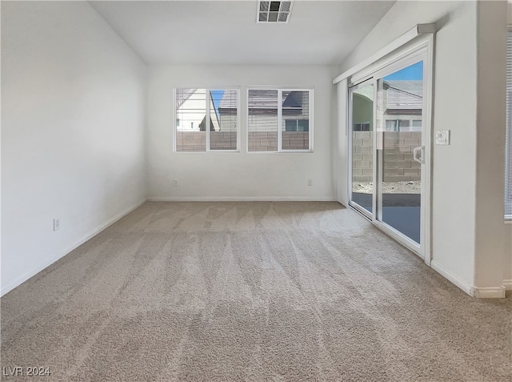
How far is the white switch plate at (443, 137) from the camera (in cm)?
291.4
